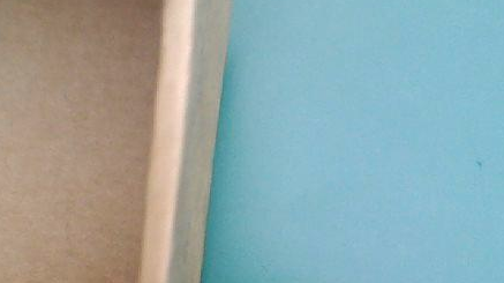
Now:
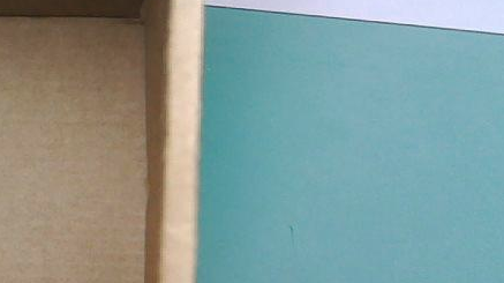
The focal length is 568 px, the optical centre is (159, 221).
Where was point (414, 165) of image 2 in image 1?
out of view
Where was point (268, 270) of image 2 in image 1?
[403, 256]
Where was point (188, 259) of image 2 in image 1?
moved
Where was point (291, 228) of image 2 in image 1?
[455, 157]
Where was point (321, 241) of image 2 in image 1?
out of view
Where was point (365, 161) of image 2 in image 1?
out of view
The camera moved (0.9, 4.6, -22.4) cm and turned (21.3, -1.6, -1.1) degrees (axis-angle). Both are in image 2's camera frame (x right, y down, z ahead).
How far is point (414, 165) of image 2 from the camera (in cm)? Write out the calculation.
Same point in image 1: out of view, so can't triangulate
Depth by eye: about 41.5 cm
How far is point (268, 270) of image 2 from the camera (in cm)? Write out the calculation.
Same point in image 1: (403, 256)
Lens distortion: small
With the camera's turn undone = (403, 256) rotated by (-21.3, 1.6, 1.1) degrees = (445, 492)
Shift in y = 492 - 270 = 222 px
Pixels from centre = 492 - 221 = 271 px
Depth = (focal length * move down - pixels from centre * move ahead) / shift = (568 * 4.6 - 271 * (-22.4)) / 222 = (2612.8 - (-6070.4)) / 222 = 8683.2 / 222 = 39.1 cm
